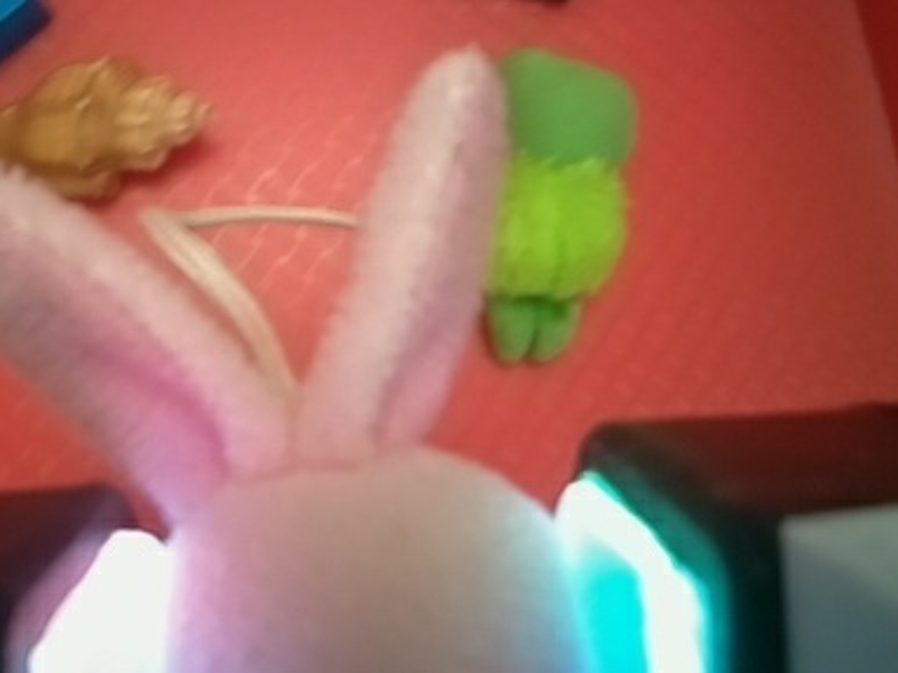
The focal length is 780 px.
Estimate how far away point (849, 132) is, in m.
0.23
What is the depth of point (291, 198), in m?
0.21
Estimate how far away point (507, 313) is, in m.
0.19
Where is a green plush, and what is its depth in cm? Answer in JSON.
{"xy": [559, 242], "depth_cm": 18.2}
